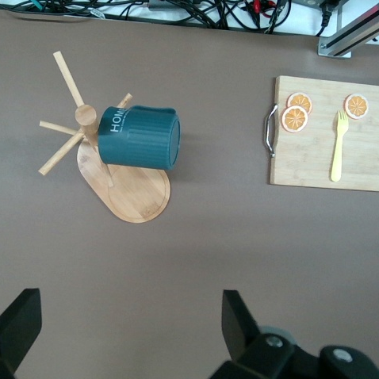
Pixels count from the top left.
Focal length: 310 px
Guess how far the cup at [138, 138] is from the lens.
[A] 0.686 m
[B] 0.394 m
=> [B]
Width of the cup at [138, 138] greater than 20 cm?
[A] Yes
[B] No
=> [B]
